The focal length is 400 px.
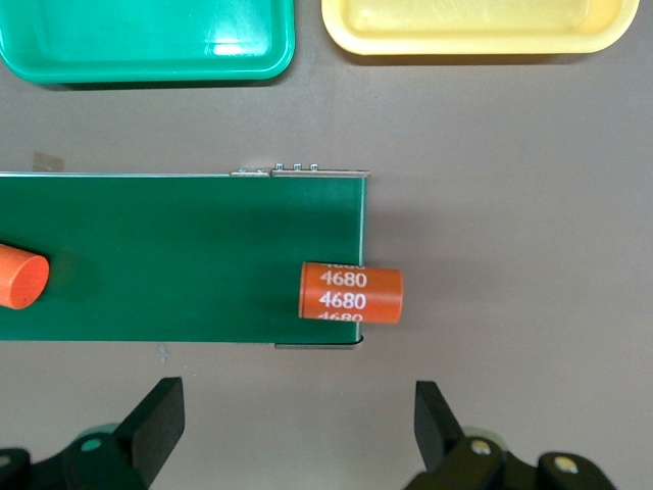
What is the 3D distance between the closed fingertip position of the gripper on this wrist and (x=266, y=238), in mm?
188

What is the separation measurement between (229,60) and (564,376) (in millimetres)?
492

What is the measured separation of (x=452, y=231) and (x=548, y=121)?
13.7 centimetres

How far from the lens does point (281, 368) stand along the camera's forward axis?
445mm

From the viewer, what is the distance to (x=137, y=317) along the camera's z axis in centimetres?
34.9

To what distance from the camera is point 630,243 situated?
0.411 m

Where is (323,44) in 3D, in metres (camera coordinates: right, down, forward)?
(-0.005, -0.184, 0.357)

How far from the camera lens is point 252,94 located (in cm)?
36.8

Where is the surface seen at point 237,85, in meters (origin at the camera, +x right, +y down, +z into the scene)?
(-0.085, -0.150, 0.366)

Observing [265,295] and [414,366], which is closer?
[265,295]

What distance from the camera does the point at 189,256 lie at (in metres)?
0.336

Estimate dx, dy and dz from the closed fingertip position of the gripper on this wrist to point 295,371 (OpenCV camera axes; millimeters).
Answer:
(-27, 81, 283)

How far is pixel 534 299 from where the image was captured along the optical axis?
0.426m

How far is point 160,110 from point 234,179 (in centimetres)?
12.2

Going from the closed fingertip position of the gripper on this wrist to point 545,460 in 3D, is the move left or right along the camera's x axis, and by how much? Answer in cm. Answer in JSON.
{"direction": "right", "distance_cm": 6.5}

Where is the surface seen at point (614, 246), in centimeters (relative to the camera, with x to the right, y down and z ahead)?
(30.1, 0.0, 41.1)

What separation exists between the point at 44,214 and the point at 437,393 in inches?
13.48

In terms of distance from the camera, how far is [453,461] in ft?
0.325

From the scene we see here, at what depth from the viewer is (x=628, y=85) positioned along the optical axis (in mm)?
369

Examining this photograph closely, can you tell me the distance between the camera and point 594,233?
40.7cm

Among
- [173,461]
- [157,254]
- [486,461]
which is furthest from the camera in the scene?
[173,461]

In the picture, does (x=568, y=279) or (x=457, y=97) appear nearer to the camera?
(x=457, y=97)

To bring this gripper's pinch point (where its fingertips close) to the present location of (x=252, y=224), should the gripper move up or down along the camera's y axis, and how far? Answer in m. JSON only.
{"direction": "up", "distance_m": 0.079}

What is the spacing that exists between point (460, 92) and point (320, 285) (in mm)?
228

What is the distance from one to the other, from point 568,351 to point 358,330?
0.261m

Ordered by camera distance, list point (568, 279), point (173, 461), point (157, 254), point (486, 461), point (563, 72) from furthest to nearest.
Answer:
point (173, 461), point (568, 279), point (563, 72), point (157, 254), point (486, 461)

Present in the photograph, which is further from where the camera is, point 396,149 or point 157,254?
point 396,149
